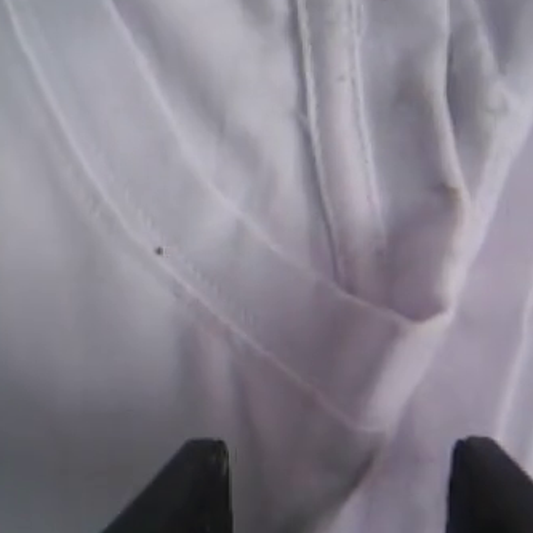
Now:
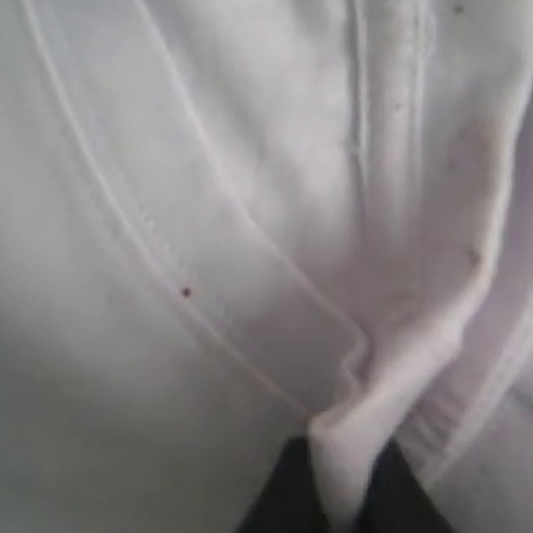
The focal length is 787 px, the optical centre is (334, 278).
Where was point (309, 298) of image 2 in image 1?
[269, 250]
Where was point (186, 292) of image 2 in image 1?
[159, 250]
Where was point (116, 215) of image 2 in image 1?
[89, 192]
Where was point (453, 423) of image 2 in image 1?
[401, 343]
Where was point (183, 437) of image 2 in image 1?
[165, 387]
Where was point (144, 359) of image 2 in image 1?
[125, 319]
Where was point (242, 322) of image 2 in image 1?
[211, 277]
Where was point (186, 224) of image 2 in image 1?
[154, 195]
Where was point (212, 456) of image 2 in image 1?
[192, 401]
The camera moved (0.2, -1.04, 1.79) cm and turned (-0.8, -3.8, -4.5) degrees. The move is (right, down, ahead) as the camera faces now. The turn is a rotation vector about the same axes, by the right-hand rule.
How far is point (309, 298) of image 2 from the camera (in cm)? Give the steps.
In image 1: (269, 250)
Lens distortion: small
Corrected for the turn = (269, 250) rotated by (0.8, 3.8, 4.5) degrees = (324, 236)
Disparity in y = 236 − 298 = -62 px
Pixels from centre = 236 − 278 = -42 px
Depth = (focal length × move down − pixels from centre × move ahead) / disparity = (787 × (-1.04) − (-42) × 1.79) / (-62) = (-818.48 − (-75.18)) / (-62) = -743.3 / (-62) = 12.0 cm
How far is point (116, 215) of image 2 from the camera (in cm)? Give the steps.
In image 1: (89, 192)
Lens distortion: small
Corrected for the turn = (89, 192) rotated by (0.8, 3.8, 4.5) degrees = (152, 166)
Disparity in y = 166 − 215 = -49 px
Pixels from centre = 166 − 278 = -112 px
Depth = (focal length × move down − pixels from centre × move ahead) / disparity = (787 × (-1.04) − (-112) × 1.79) / (-49) = (-818.48 − (-200.48)) / (-49) = -618 / (-49) = 12.6 cm
